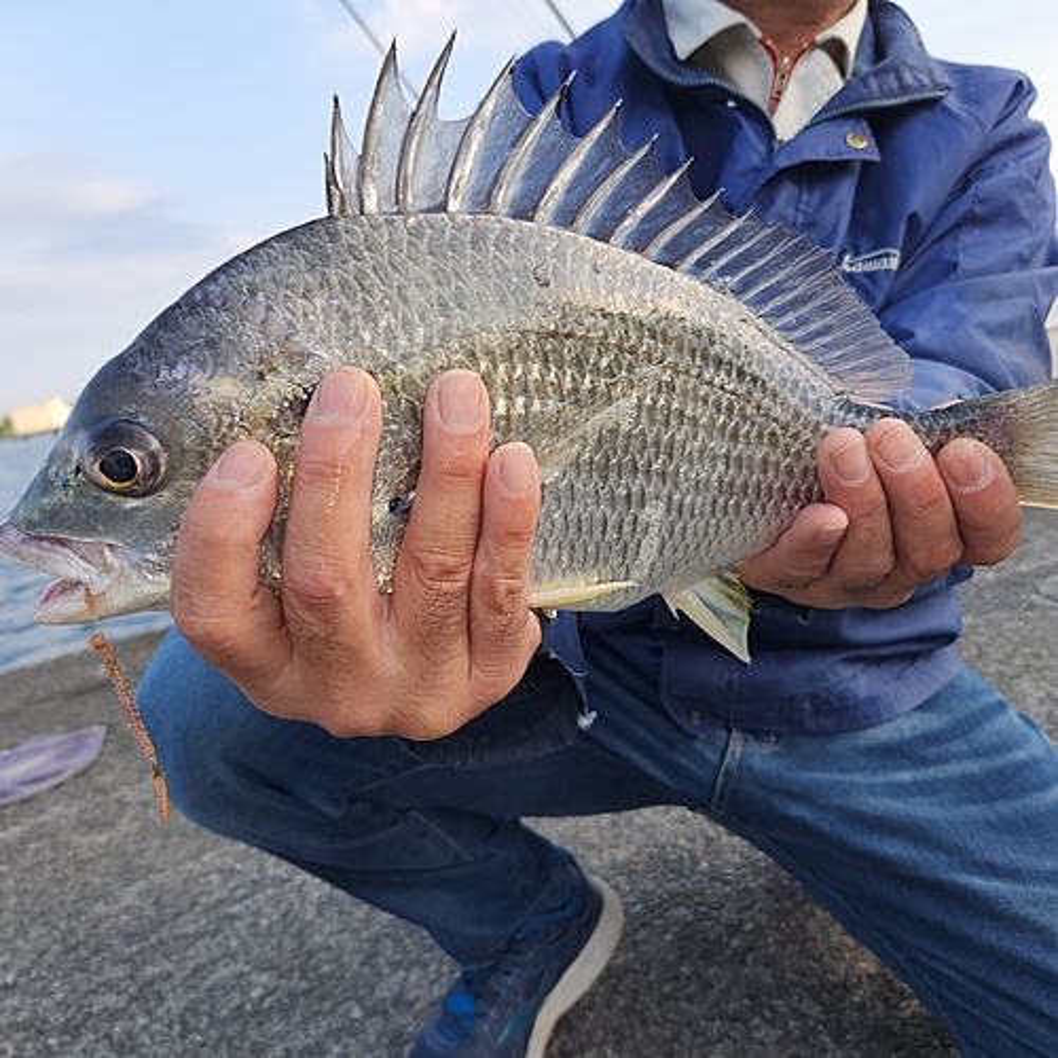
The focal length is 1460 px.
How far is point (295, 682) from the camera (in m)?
0.369
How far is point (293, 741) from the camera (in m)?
0.460
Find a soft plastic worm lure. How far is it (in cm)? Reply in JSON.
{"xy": [130, 709], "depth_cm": 36.5}
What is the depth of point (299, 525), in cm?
34.0
